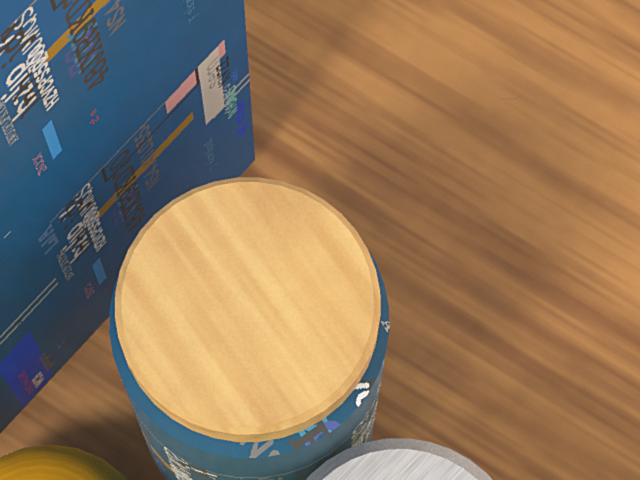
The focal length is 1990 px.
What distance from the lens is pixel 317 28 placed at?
0.744m

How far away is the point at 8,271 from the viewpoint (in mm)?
582

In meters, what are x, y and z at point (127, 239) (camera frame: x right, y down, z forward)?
(-0.064, 0.000, 0.662)

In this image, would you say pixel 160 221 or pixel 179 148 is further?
pixel 179 148

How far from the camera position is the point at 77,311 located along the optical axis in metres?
0.672

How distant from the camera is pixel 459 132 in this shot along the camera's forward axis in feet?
2.403

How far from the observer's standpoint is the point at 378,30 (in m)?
0.744

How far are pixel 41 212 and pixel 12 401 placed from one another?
13.1cm

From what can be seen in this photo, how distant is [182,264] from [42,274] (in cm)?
6.9

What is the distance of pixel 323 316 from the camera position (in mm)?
556

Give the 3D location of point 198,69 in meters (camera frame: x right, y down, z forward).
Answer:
(-0.037, -0.051, 0.599)

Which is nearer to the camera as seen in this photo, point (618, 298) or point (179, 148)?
point (179, 148)

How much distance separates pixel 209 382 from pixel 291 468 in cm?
5.4

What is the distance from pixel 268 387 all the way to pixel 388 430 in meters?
0.157

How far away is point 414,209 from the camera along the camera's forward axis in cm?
72.4

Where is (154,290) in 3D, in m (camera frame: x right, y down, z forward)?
(-0.046, 0.014, 0.558)

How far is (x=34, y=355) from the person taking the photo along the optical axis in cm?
66.5

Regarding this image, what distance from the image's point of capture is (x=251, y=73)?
2.423ft

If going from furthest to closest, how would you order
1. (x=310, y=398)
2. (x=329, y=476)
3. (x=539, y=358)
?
(x=539, y=358) > (x=329, y=476) > (x=310, y=398)

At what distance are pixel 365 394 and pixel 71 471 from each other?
0.392 ft

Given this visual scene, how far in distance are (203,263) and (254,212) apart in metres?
0.021

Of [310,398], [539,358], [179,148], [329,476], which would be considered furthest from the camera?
[539,358]

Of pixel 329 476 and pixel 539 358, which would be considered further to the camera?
pixel 539 358
